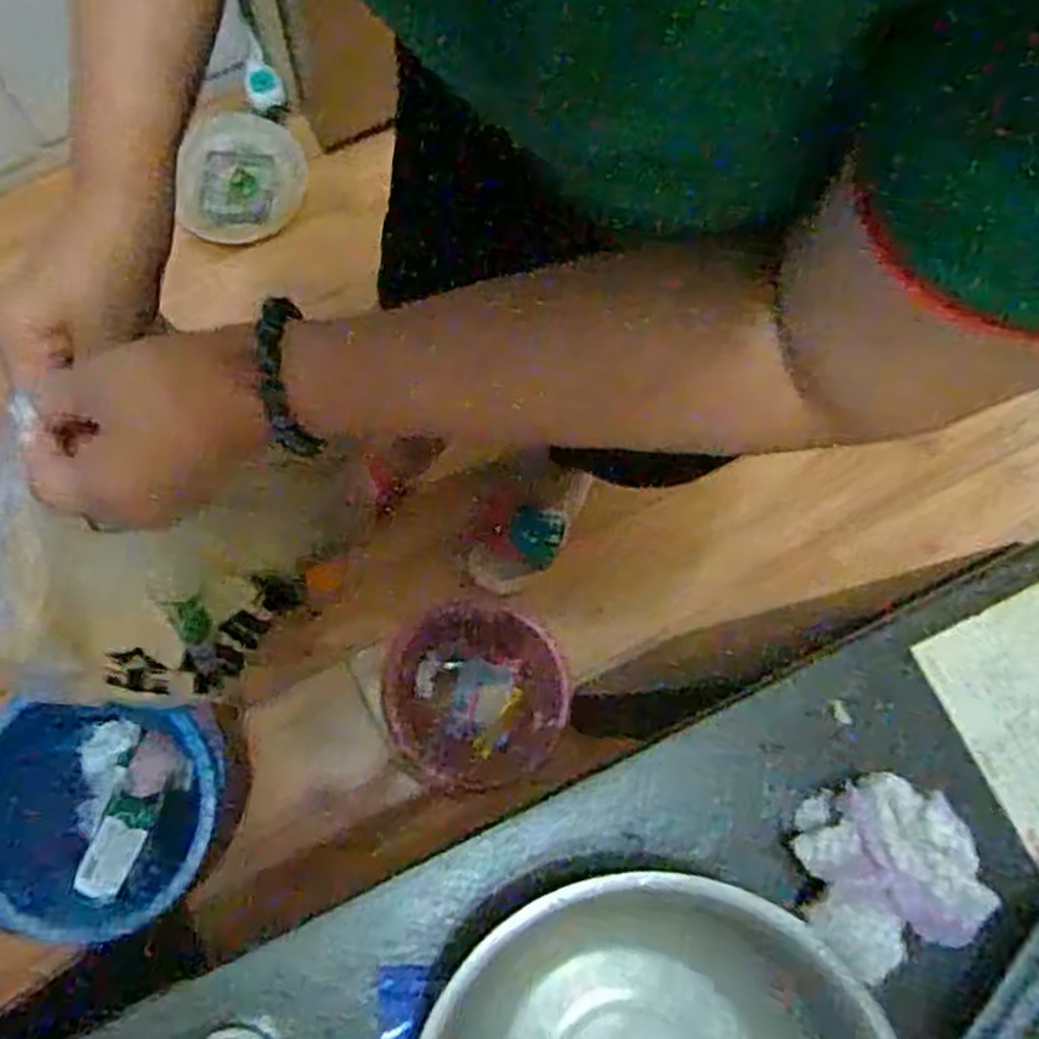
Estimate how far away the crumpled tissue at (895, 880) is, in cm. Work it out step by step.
Opposite edges: (873, 772), (954, 951)
True span ≈ 9.7 cm
Span in pixels = √((954 - 873)² + (951 - 772)²) = 196 px
Focal length ≈ 890 px
Depth = focal length × true span / span in pixels = 890 × 9.7 / 196 = 44.0 cm
